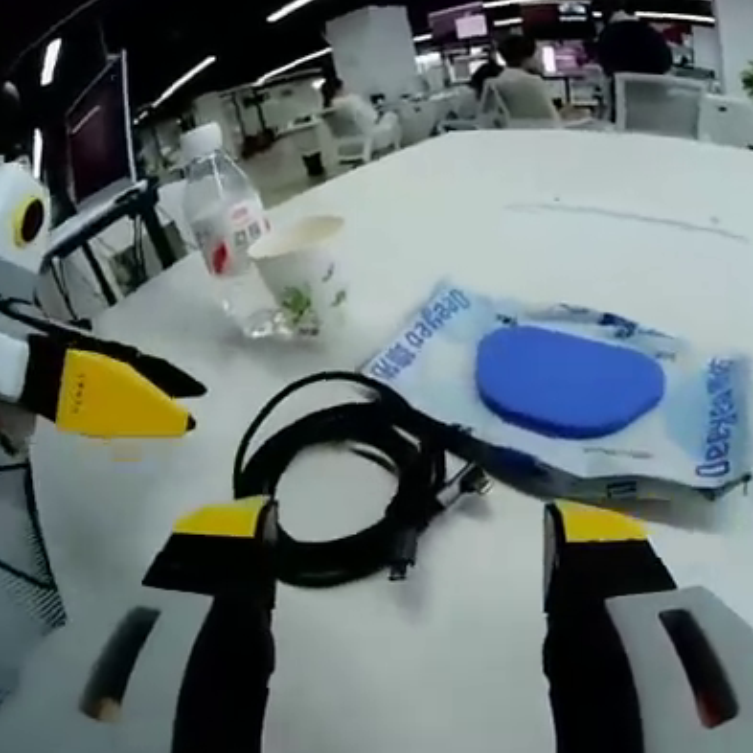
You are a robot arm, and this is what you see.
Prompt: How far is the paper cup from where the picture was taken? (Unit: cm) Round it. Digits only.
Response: 25

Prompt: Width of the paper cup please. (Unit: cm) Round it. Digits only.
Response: 5

